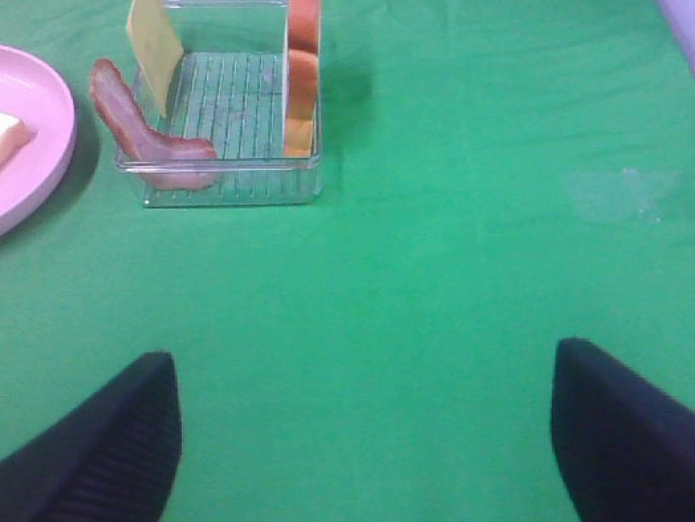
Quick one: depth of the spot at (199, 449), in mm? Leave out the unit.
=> 357
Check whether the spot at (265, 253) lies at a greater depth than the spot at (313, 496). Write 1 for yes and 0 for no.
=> 1
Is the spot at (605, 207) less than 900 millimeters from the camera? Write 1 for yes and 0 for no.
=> 1
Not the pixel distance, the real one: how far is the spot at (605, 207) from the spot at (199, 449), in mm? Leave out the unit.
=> 309
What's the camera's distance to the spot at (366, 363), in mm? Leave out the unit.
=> 387
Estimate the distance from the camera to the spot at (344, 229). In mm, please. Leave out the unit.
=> 446
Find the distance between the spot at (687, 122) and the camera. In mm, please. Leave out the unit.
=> 515
